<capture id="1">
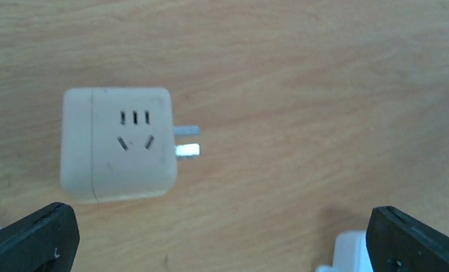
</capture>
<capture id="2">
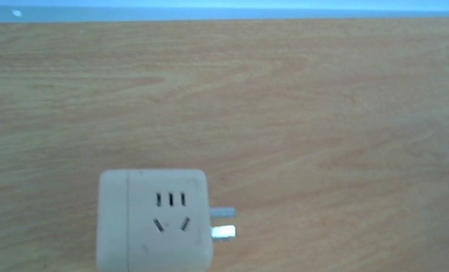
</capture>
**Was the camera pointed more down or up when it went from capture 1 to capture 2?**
up

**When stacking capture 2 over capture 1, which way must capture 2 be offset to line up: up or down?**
up

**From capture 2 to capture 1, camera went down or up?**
down

